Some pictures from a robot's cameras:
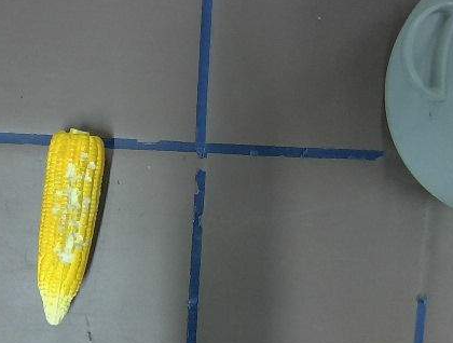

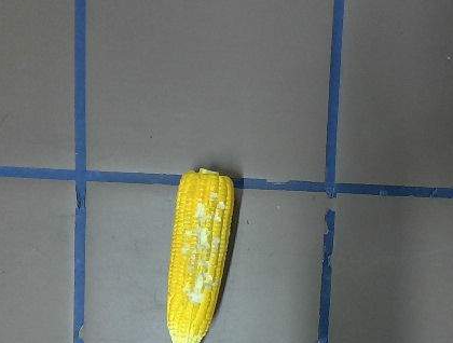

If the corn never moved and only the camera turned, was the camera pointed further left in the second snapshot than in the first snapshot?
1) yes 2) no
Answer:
1) yes
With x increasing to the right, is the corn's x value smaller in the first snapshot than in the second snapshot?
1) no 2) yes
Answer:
2) yes
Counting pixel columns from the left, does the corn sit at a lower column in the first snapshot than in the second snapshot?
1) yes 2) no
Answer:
1) yes
